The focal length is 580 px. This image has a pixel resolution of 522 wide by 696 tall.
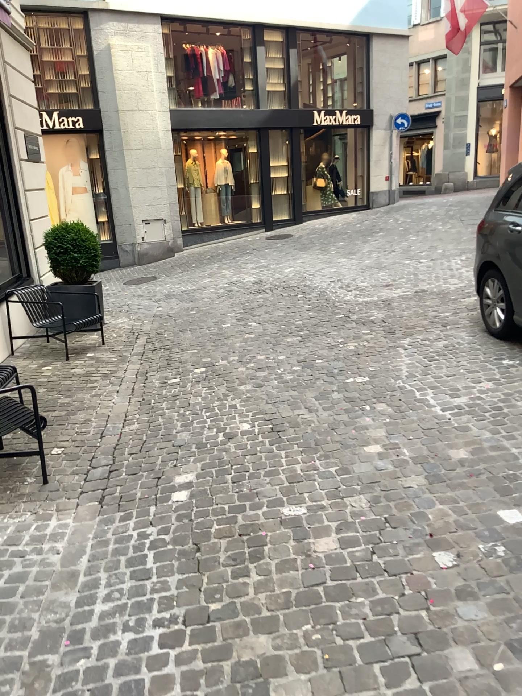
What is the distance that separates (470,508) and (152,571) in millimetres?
1415

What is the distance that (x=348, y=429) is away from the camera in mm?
3576

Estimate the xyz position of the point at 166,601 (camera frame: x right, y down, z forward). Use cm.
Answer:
(-36, 101, 224)

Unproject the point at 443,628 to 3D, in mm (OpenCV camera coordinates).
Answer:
(615, 966, 1939)

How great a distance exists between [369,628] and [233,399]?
2.52 metres

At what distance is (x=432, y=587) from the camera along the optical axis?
83.9 inches

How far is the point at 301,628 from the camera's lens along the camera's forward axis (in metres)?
2.01

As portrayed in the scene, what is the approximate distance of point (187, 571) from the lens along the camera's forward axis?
7.87 feet

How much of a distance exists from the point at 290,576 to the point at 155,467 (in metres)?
1.36

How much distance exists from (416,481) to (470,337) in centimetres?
247

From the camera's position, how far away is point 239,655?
192 centimetres

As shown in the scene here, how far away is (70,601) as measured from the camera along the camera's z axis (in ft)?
7.56

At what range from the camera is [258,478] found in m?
3.11

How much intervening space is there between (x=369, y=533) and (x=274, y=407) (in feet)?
5.48

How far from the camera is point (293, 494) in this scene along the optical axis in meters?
2.89

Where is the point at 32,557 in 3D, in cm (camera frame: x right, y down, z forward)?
(-103, 98, 262)

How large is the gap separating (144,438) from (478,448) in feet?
6.85

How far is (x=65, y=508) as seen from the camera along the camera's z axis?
3.03 meters
